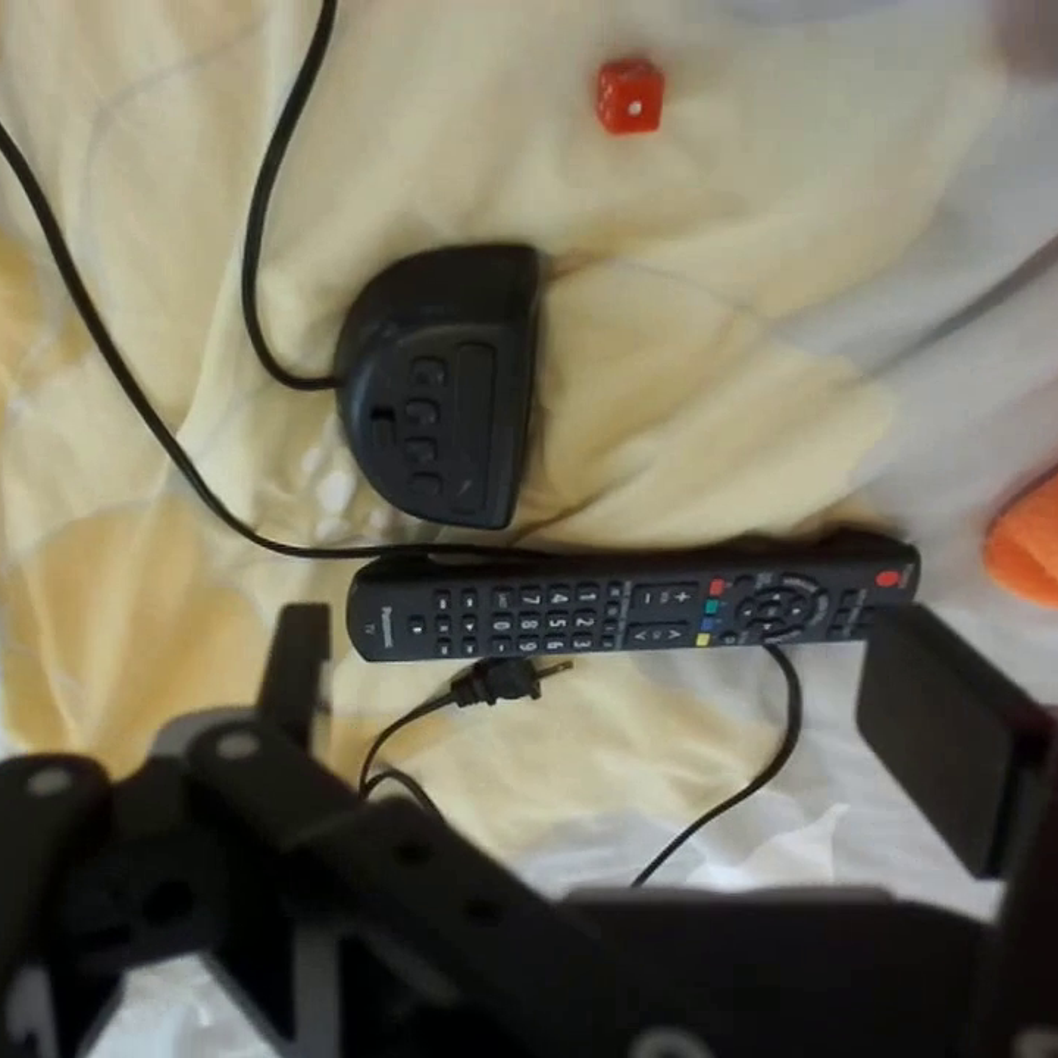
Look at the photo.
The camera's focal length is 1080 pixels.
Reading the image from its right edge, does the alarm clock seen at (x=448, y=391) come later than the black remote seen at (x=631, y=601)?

yes

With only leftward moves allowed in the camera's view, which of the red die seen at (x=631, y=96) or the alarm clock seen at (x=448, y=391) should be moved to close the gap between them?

the red die

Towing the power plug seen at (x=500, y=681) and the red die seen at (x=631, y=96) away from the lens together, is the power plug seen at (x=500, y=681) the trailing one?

no

